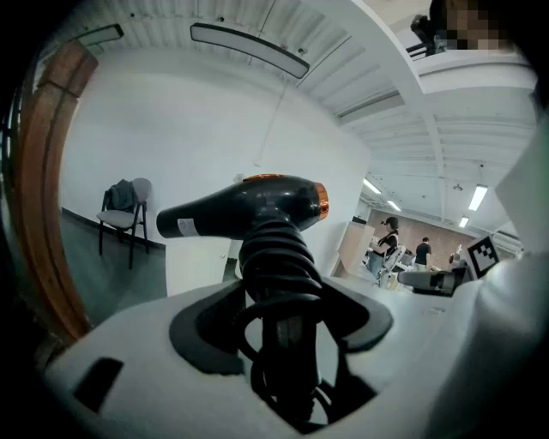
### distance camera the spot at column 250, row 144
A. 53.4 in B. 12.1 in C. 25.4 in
A.

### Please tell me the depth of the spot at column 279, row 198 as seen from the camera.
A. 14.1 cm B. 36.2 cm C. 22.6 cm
A.

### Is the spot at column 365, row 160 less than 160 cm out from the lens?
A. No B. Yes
A.

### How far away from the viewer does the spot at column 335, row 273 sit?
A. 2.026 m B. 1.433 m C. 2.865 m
A.

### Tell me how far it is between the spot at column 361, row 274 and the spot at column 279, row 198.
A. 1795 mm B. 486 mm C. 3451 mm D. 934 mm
A.

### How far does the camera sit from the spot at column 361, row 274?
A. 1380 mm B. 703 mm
A.

